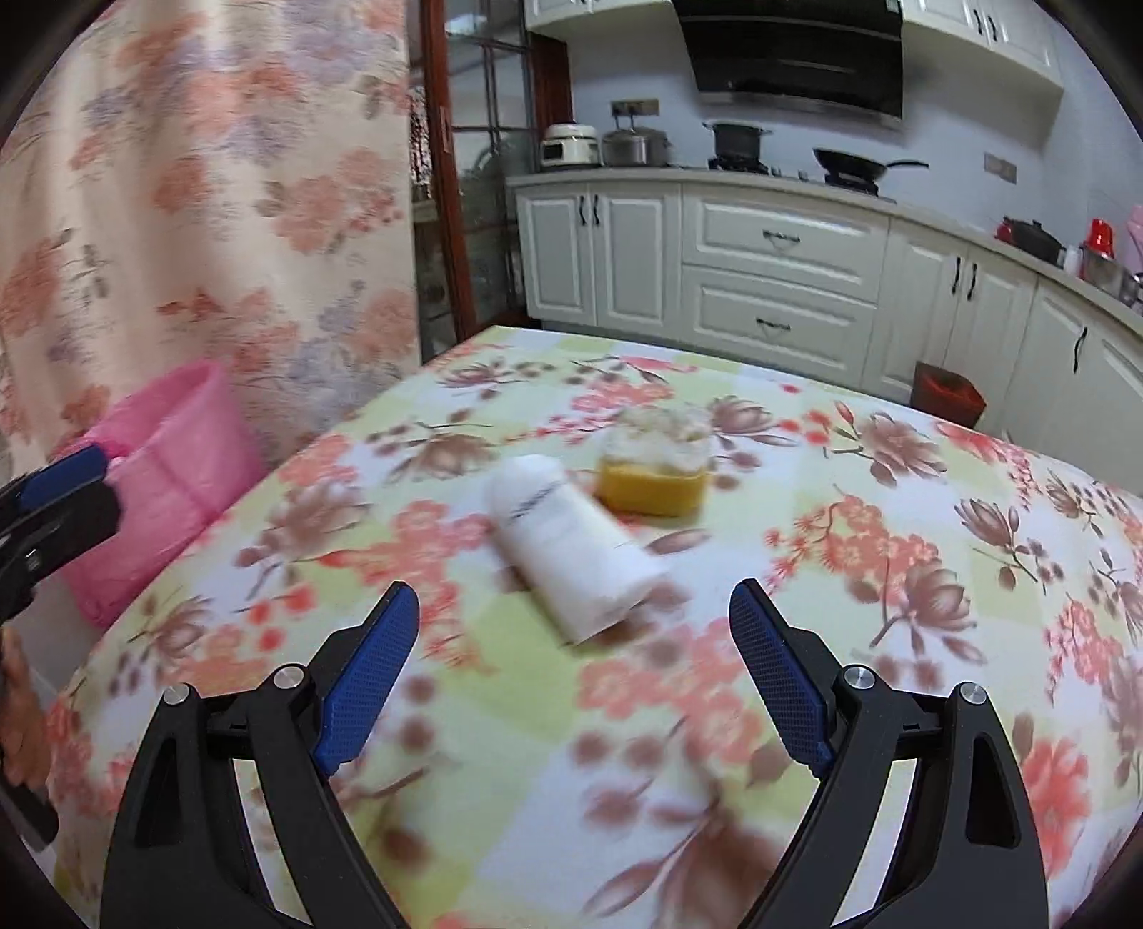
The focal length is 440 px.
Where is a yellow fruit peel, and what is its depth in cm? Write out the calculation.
Location: (654, 476)
Edge pixels: (603, 454), (708, 465)
Size in the image = √((708 − 603)² + (465 − 454)²) = 106 px
True size ≈ 5.1 cm
Depth = focal length × true size ÷ size in the image = 440 × 5.1 ÷ 106 = 21.2 cm
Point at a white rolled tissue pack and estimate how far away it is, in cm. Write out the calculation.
Location: (572, 547)
Edge pixels: (523, 575), (600, 506)
Size in the image = √((600 − 523)² + (575 − 506)²) = 103 px
True size ≈ 4.3 cm
Depth = focal length × true size ÷ size in the image = 440 × 4.3 ÷ 103 = 18.4 cm
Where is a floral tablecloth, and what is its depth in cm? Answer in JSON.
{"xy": [858, 644], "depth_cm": 14.4}
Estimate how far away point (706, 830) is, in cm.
10.0
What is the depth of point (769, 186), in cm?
110.9
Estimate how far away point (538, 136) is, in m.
1.78
